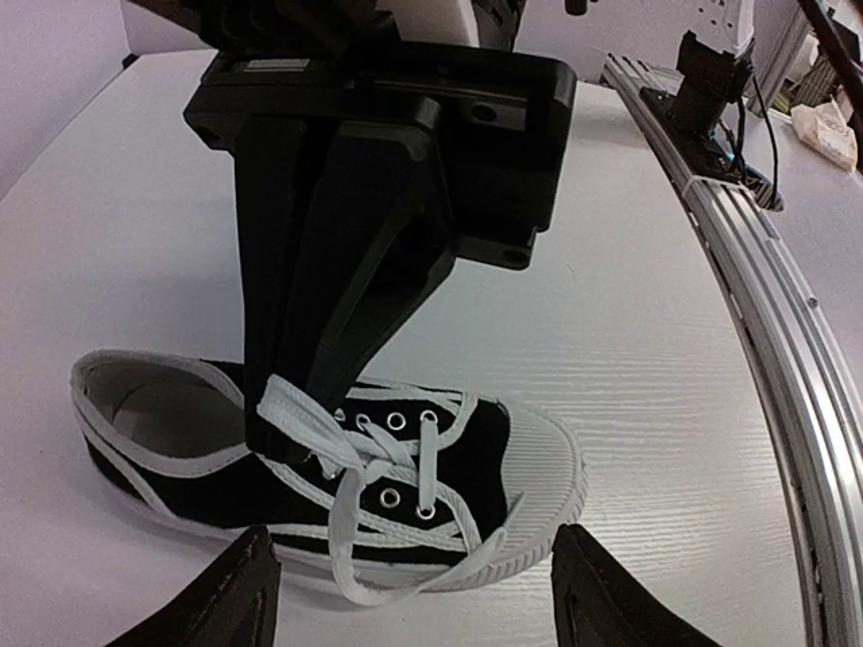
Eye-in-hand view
[INFO] fingertip-to-metal rail at x=804, y=383 distance: 36 centimeters.
[INFO] fingertips to the shoe at x=426, y=488 along approach axis: 7 centimeters.
